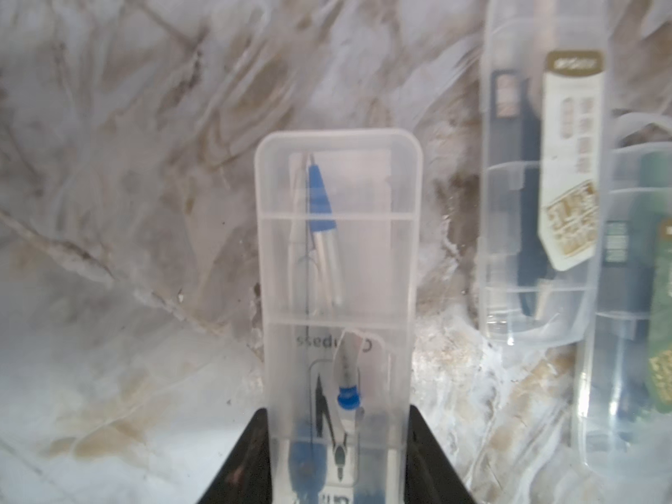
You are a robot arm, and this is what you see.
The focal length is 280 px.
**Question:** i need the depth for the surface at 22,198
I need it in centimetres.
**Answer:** Approx. 11.7cm.

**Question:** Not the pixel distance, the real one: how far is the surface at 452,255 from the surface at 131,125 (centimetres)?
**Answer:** Approx. 14.2cm.

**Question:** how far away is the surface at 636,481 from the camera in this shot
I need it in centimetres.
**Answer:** Approx. 13.2cm.

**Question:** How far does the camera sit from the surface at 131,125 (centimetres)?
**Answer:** Approx. 11.7cm.

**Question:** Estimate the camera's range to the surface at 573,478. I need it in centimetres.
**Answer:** Approx. 13.0cm.

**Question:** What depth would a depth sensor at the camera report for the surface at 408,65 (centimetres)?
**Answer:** Approx. 11.8cm.

